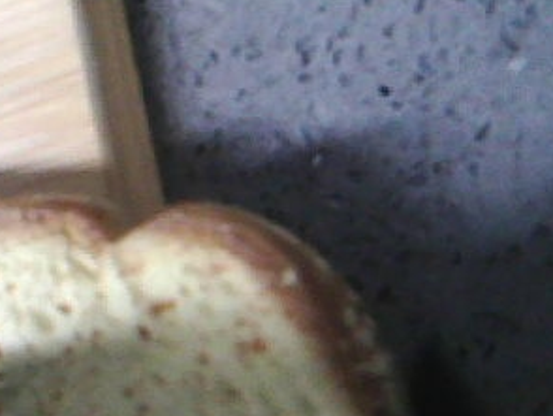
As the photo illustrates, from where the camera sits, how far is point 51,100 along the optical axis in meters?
0.139

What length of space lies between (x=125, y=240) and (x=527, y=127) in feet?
0.189

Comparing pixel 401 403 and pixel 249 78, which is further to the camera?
pixel 249 78

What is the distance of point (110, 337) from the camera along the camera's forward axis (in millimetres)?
111

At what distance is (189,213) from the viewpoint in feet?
0.369

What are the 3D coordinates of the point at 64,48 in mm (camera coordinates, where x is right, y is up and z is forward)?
(-32, 24, 138)

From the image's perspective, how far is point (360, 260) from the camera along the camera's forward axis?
0.140m

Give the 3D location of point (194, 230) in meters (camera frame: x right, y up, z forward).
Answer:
(-0.010, -0.003, 0.110)

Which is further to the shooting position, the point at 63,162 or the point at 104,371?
the point at 63,162

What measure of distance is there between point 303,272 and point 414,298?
0.119ft

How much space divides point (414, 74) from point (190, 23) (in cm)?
3.7

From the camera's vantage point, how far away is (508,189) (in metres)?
0.133

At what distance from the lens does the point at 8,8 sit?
0.142 meters

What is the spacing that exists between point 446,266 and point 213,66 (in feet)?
0.155

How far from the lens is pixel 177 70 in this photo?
0.150 metres

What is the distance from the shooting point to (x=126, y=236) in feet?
0.374

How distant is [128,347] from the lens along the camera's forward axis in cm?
11.0

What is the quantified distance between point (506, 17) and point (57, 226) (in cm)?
6.8

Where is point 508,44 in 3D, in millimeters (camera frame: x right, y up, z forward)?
(31, 22, 133)

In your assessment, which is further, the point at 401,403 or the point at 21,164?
the point at 21,164
